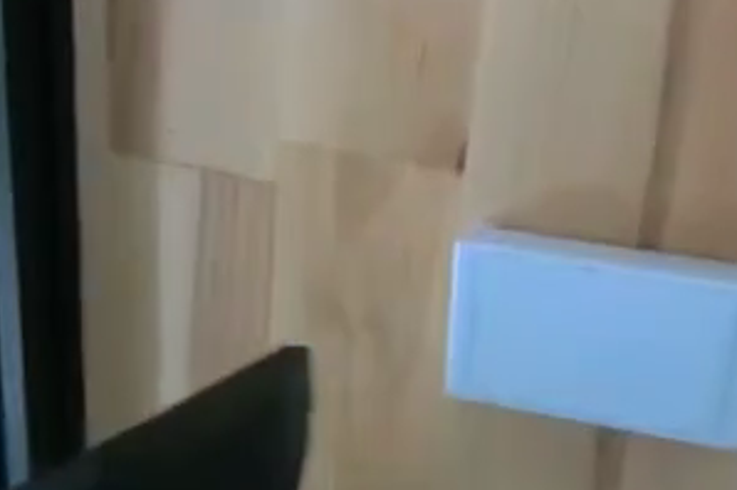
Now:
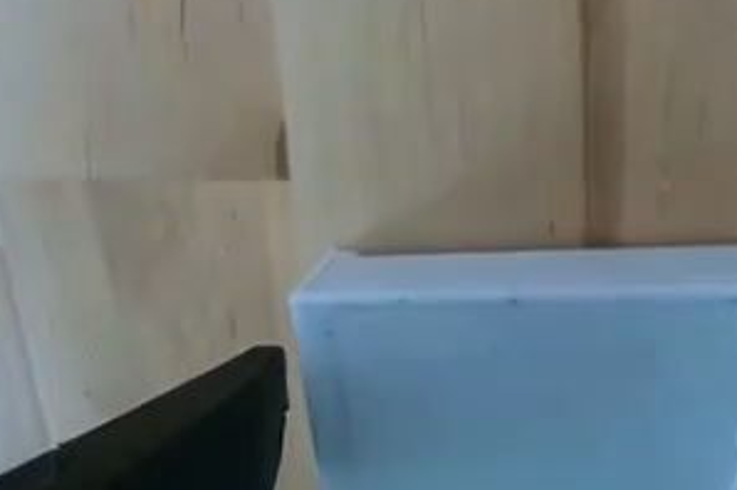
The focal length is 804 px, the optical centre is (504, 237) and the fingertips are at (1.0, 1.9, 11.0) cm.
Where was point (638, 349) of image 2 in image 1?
[656, 317]
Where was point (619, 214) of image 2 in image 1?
[662, 230]
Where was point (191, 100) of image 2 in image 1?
[414, 116]
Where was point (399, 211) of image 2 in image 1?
[527, 205]
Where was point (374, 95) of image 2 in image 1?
[528, 132]
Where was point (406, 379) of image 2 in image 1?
[516, 301]
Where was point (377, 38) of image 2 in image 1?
[533, 99]
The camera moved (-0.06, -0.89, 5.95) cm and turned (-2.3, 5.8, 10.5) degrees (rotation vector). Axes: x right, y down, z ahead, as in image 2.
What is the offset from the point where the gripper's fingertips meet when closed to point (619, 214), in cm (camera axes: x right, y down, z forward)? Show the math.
In image 1: (662, 230)
Lens distortion: small
Without the rotation = (662, 230) rotated by (2.3, -5.8, -10.5) degrees = (573, 177)
Parallax in x = 573 - 619 = -46 px
Pixels from centre = 573 - 504 = 69 px
Depth = (focal length · move right - pixels from centre · move ahead) / parallax = (804 · (-0.06) - 69 · 5.95) / (-46) = (-48.24 - 410.55) / (-46) = -458.79 / (-46) = 10.0 cm
Right of the camera = (x - centre x) · depth / focal length = (619 - 504) · 10.0 / 804 = 1.4 cm
Down from the camera = (y - centre y) · depth / focal length = (214 - 237) · 10.0 / 804 = -0.3 cm
Offset = (right, down, depth) - fingertips = (1.4, -0.3, 10.0) - (1.0, 1.9, 11.0) = (0.4, -2.2, -1.0) cm
Between the fingers? no
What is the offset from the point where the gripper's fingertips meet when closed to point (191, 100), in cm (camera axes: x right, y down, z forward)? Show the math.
In image 1: (414, 116)
Lens distortion: small
Without the rotation = (414, 116) rotated by (2.3, -5.8, -10.5) degrees = (306, 107)
Parallax in x = 306 - 191 = 115 px
Pixels from centre = 306 - 504 = -198 px
Depth = (focal length · move right - pixels from centre · move ahead) / parallax = (804 · (-0.06) - (-198) · 5.95) / 115 = (-48.24 - (-1178.1)) / 115 = 1129.86 / 115 = 9.8 cm
Right of the camera = (x - centre x) · depth / focal length = (191 - 504) · 9.8 / 804 = -3.8 cm
Down from the camera = (y - centre y) · depth / focal length = (100 - 237) · 9.8 / 804 = -1.7 cm
Offset = (right, down, depth) - fingertips = (-3.8, -1.7, 9.8) - (1.0, 1.9, 11.0) = (-4.8, -3.6, -1.2) cm
Between the fingers? no
